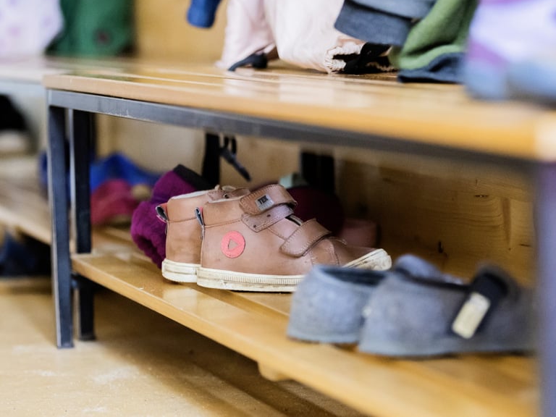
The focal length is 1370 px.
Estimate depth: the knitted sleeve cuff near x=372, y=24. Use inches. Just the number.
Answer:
43.2
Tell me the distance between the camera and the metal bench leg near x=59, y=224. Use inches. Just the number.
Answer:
55.1
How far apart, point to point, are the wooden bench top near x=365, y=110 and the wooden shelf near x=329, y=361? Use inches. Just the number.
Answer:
8.0
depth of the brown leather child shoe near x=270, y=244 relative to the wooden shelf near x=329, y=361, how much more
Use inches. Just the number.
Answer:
8.3
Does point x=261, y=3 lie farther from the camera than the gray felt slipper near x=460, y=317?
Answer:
yes
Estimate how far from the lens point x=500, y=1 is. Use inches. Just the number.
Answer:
34.4
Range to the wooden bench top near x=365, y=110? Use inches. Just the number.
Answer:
35.0
